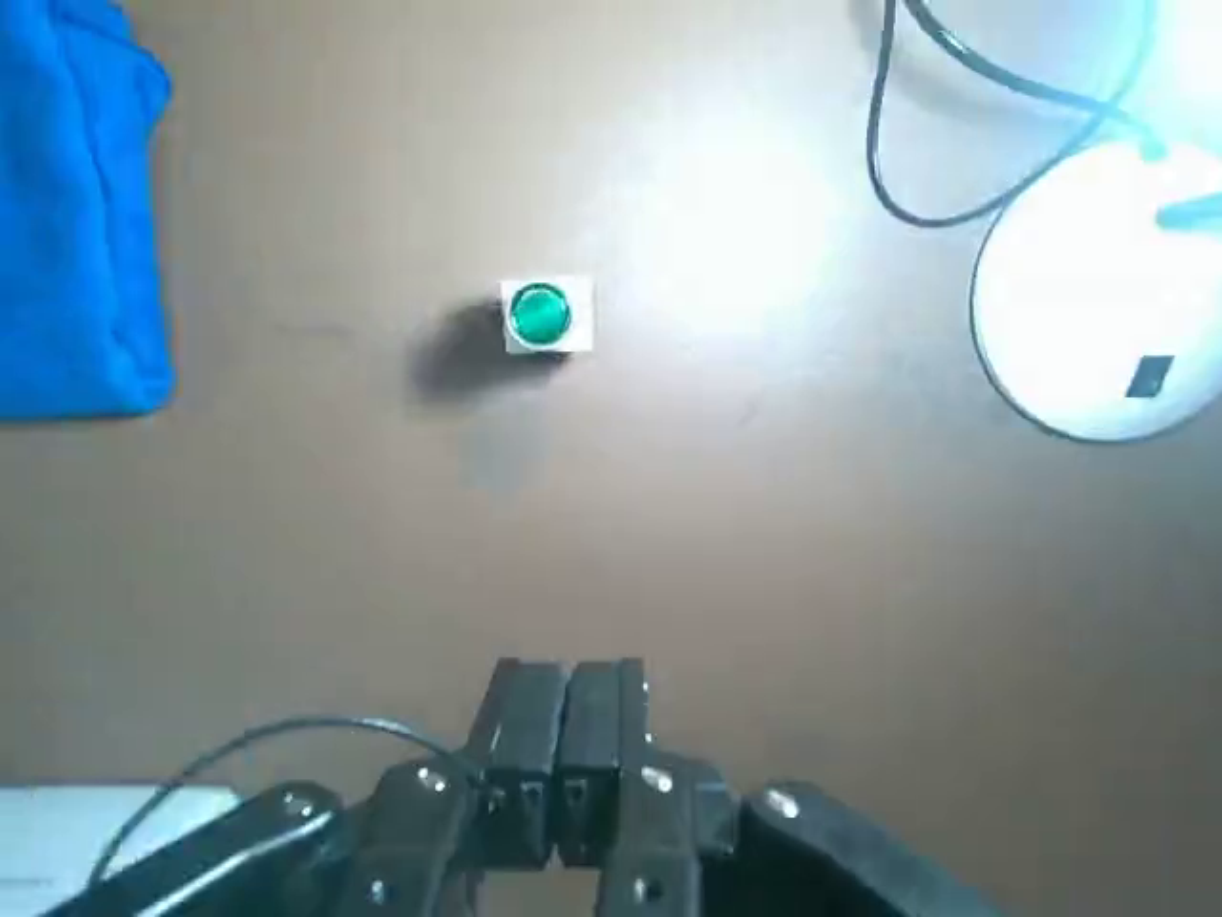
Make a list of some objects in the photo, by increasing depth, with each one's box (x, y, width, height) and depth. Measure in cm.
1. white plastic object: [500, 275, 96, 80]; 30.7 cm
2. blue cloth: [0, 0, 174, 420]; 31.3 cm
3. white plastic object: [972, 141, 250, 300]; 34.4 cm

